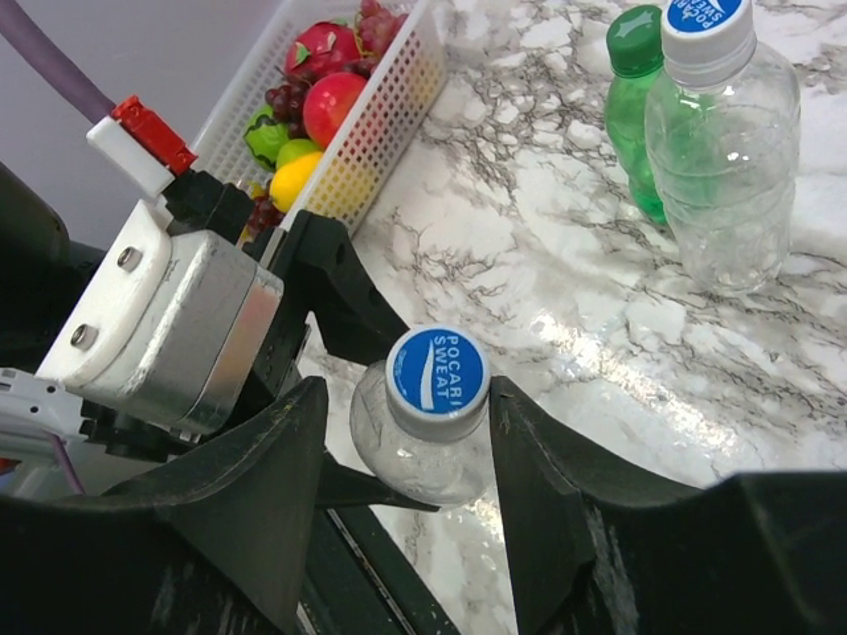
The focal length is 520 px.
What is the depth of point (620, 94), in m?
0.30
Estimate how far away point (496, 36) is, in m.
0.56
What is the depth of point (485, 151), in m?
0.51
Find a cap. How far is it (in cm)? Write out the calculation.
Location: (707, 33)
Endpoints: (663, 44), (756, 44)
Span in the image = 756 − 663 = 93 px
Real span ≈ 3.3 cm
Depth = focal length × real span / span in the image = 520 × 3.3 / 93 = 18.5 cm
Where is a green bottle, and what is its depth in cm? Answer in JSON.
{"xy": [633, 36], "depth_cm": 26.3}
